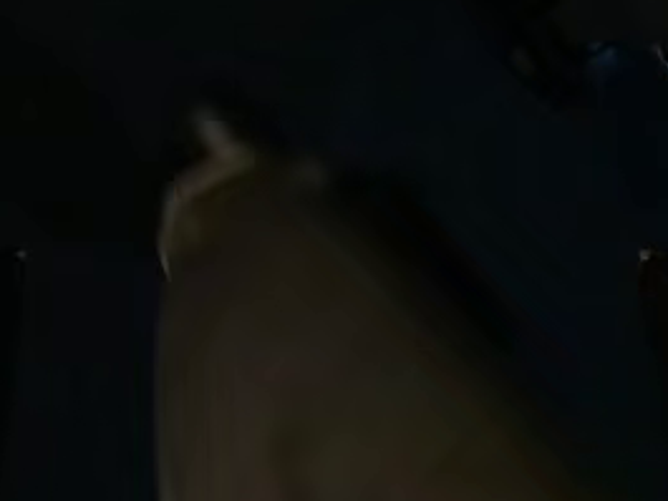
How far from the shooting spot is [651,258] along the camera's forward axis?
11.1 cm

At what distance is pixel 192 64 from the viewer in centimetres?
59.5

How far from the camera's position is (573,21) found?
525mm

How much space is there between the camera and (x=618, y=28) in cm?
47.2
